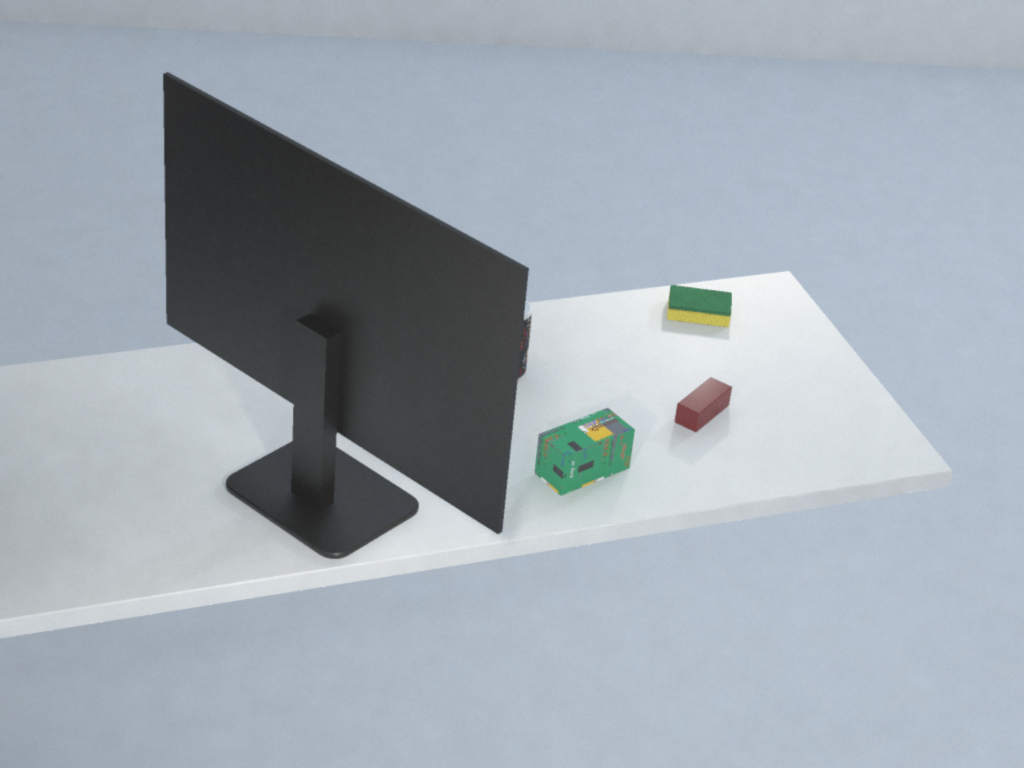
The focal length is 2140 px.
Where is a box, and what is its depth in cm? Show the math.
Pixel: (584, 451)
Edge pixels: (535, 470), (634, 432)
Apparent span = sqrt((634 - 535)^2 + (470 - 432)^2) = 106 px
True span: about 14.3 cm
Distance = focal length * true span / apparent span = 2140 * 14.3 / 106 = 288.7 cm
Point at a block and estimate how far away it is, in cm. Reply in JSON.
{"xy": [703, 404], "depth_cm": 300.5}
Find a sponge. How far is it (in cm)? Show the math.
Pixel: (699, 306)
Edge pixels: (668, 302), (731, 310)
Apparent span = sqrt((731 - 668)^2 + (310 - 302)^2) = 64 px
True span: about 9.6 cm
Distance = focal length * true span / apparent span = 2140 * 9.6 / 64 = 321.0 cm
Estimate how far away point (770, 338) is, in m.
3.222
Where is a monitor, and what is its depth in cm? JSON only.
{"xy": [340, 325], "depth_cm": 263.9}
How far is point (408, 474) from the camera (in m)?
2.662
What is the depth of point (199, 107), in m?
2.662
